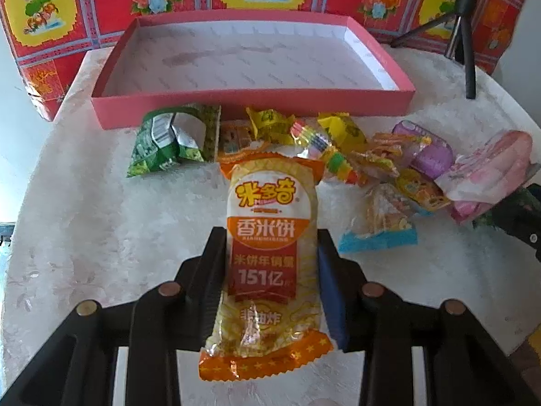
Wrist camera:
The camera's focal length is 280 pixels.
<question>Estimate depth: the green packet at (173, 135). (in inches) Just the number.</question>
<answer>6.5</answer>
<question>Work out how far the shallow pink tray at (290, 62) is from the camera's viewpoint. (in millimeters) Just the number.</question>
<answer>288</answer>
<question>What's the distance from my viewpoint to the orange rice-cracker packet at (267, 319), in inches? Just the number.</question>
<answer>3.5</answer>
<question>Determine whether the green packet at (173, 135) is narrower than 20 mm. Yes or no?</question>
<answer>no</answer>
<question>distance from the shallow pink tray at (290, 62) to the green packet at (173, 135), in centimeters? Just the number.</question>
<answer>17.4</answer>
